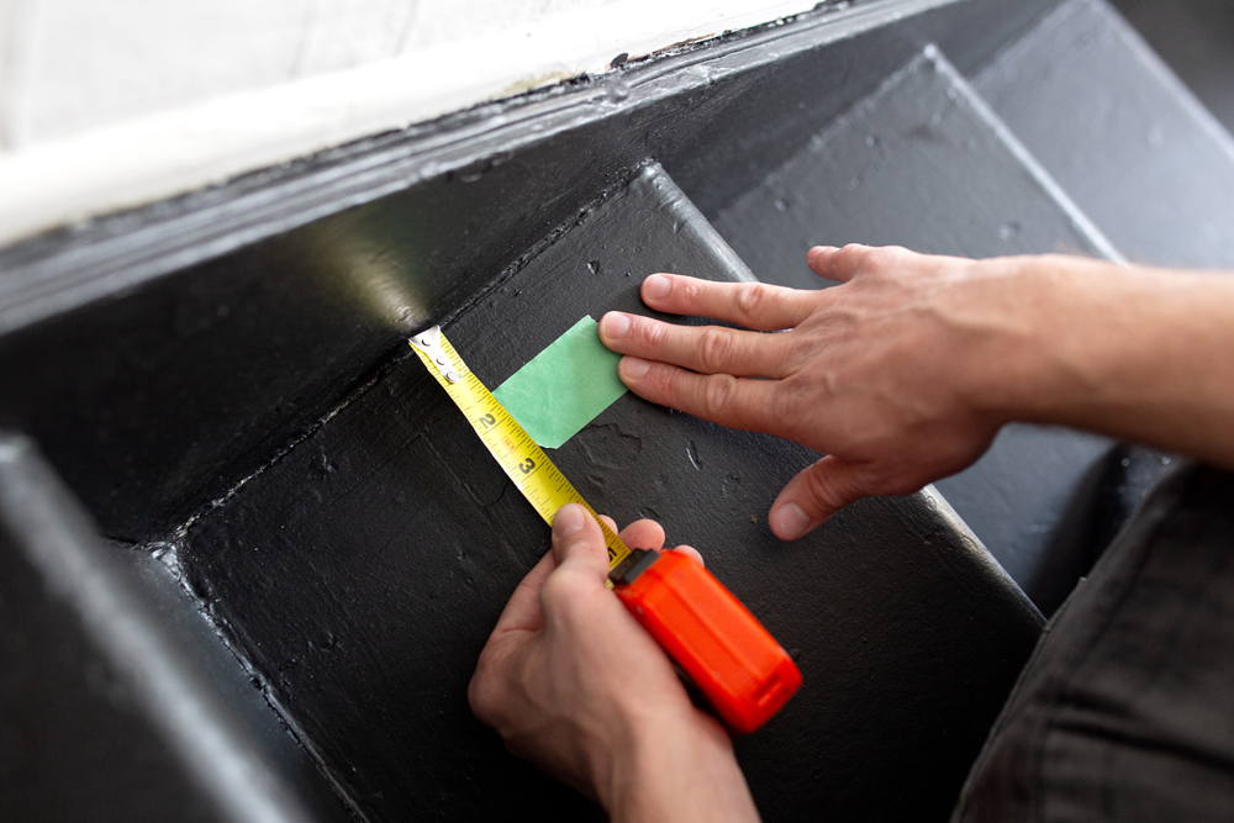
Prompt: What's the minimum gripper opening that fits around the green painter's tape, in mm? Just the number.
Response: 38

Prompt: How long is the yellow measuring tape blade in reality, in mm? Just the number.
Response: 131

Prompt: Guess how far the green painter's tape is from the lens. Use mm. Just the number.
Response: 379

Prompt: How wide does the yellow measuring tape blade measure, in mm? Just the number.
Response: 17

